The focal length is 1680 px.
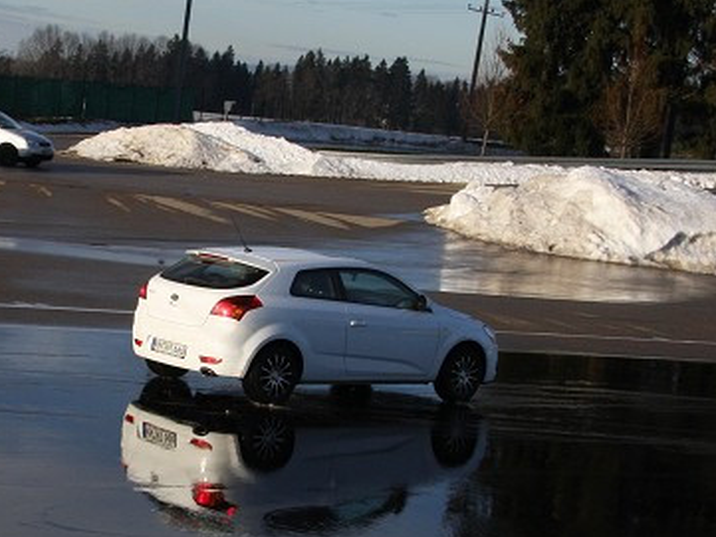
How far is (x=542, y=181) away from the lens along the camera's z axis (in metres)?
39.8

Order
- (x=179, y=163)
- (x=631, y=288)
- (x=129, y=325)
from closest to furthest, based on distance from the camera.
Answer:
(x=129, y=325) → (x=631, y=288) → (x=179, y=163)

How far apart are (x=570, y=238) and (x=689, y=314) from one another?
8722 mm

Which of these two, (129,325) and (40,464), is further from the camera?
(129,325)

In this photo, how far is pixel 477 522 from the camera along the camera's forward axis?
12453 mm

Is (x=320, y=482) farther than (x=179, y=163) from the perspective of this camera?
No

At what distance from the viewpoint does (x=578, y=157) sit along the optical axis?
66178 mm

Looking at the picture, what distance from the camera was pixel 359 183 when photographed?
2132 inches

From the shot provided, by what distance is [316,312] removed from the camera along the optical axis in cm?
1635

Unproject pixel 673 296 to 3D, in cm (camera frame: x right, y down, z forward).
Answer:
(570, 52, 3137)

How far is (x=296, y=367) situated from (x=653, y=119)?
5655 centimetres

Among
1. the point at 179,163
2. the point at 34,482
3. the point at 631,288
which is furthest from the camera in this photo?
the point at 179,163

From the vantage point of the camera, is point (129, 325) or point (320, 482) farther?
point (129, 325)

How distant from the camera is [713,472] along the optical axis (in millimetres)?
15331

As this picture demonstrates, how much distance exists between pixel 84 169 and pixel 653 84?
99.8ft

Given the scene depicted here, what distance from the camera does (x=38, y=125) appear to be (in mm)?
75715

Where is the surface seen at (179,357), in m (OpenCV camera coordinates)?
(-1.70, 0.85, 15.98)

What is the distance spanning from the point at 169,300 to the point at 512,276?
16247 millimetres

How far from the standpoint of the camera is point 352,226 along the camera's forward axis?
38252 millimetres

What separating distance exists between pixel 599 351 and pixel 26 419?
1080 centimetres

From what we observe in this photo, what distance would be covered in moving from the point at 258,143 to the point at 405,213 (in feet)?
53.1

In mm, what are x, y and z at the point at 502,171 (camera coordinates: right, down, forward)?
(4810, -3245, 57404)

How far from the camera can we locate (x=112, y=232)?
105 feet
